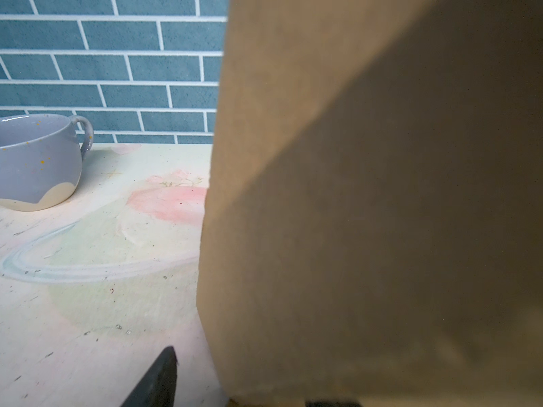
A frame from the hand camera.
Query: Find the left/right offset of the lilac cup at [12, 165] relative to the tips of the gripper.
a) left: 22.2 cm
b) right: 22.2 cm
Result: a
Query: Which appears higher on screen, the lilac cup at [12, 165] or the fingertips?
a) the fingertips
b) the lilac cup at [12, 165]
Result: b
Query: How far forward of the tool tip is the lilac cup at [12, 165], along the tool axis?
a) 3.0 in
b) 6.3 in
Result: b
